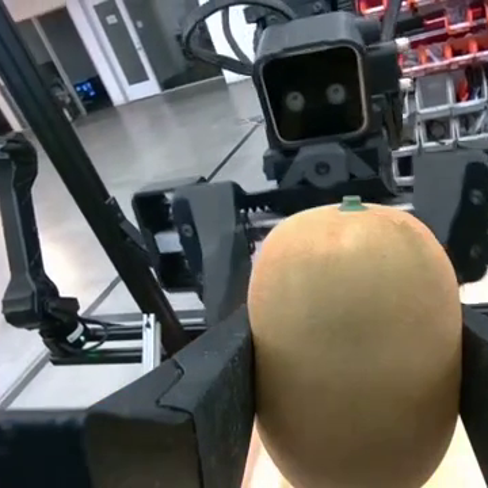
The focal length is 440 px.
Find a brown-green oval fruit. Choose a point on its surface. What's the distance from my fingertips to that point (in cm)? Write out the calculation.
Where the fingertips would meet: pixel (350, 320), depth ~ 10.9 cm
Brown-green oval fruit: pixel (354, 309), depth ~ 8.1 cm
Forward = object depth - fingertip depth = 8.1 - 10.9 = -2.8 cm
Right of the fingertips ~ -0.2 cm
Down from the fingertips ~ -0.7 cm
Total distance = sqrt(forward**2 + right**2 + down**2) = sqrt((-2.8)**2 + (-0.2)**2 + (-0.7)**2) = 2.9 cm
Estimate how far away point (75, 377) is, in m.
2.139
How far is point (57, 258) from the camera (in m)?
3.376
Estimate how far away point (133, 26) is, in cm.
535.9
